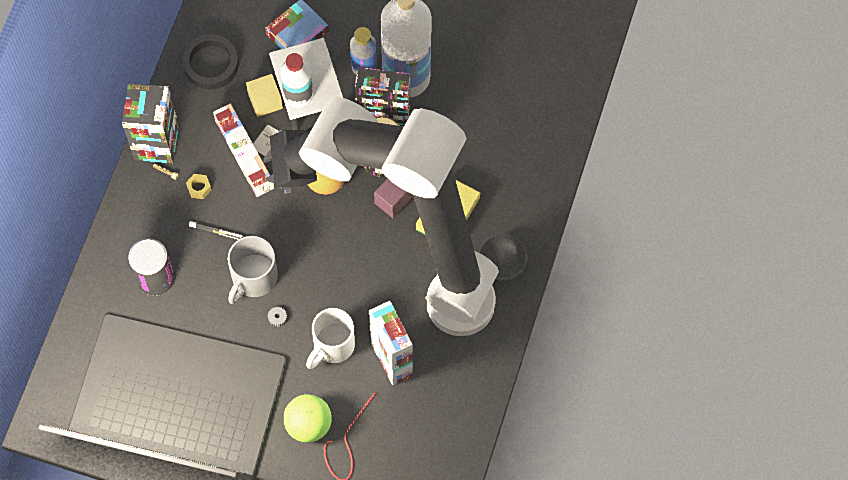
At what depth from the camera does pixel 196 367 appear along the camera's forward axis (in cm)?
347.2

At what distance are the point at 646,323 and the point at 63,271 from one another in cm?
125.4

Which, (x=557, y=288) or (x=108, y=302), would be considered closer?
(x=108, y=302)

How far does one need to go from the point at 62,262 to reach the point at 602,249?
3.840ft

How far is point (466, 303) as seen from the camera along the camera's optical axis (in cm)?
337.8

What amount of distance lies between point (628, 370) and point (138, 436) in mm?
1282

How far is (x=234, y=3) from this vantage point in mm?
3732

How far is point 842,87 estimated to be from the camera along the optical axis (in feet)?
14.91

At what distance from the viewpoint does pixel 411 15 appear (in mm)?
3415

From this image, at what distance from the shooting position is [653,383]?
4.30 meters

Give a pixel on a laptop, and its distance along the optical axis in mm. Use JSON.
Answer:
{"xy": [176, 397], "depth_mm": 3453}

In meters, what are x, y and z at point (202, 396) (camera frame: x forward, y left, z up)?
(3.453, 0.382, -0.270)

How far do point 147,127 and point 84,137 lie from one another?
2.040 feet

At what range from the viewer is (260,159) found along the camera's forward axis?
3.57m

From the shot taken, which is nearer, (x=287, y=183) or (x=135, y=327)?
(x=287, y=183)

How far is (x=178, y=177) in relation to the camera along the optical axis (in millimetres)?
3609

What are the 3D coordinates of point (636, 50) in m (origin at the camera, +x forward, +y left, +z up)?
(4.575, -0.486, 0.433)
